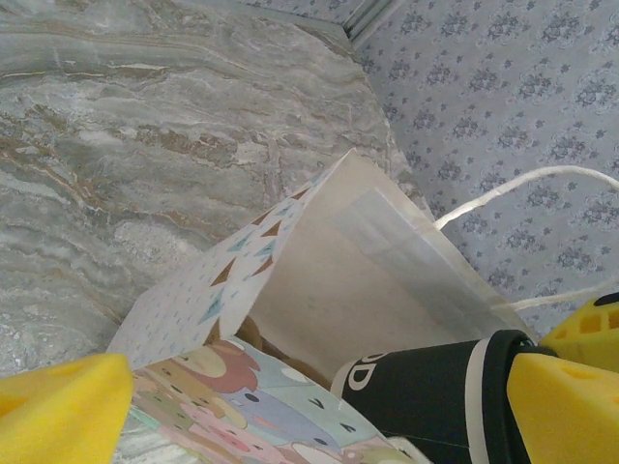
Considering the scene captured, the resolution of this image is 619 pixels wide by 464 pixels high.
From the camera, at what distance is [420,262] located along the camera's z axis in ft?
0.734

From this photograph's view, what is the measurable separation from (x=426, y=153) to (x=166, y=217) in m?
0.564

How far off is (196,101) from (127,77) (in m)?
0.081

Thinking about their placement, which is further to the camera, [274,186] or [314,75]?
[314,75]

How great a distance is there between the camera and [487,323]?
0.788ft

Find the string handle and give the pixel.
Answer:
[529, 177]

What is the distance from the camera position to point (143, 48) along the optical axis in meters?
0.449

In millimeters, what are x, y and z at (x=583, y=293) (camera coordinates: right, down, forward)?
(458, 103, 638)

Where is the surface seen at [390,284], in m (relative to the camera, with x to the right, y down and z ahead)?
(0.050, 0.034, 0.251)

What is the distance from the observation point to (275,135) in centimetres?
53.3

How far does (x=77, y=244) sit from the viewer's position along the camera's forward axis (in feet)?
1.096

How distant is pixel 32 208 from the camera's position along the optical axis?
322 millimetres

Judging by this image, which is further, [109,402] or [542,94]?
[542,94]

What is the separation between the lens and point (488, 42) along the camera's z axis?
65.2cm

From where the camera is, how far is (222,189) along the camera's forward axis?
44.8 centimetres

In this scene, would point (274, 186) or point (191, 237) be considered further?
point (274, 186)

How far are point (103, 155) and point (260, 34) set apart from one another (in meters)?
0.343

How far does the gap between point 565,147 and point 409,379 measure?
588 mm
